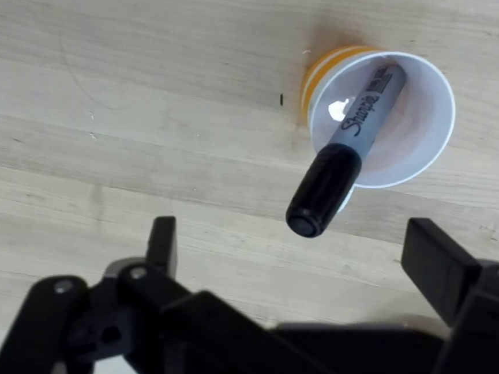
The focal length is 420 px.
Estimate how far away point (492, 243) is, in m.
0.332
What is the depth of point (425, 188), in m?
0.319
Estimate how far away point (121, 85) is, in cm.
30.5
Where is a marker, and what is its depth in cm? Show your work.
Location: (331, 174)
Endpoints: (331, 139), (364, 159)
Size in pixels = sqrt((364 - 331)**2 + (159 - 139)**2) = 39 px
Real size ~ 2.0 cm
Depth = focal length * real size / size in pixels = 420 * 2.0 / 39 = 21.5 cm
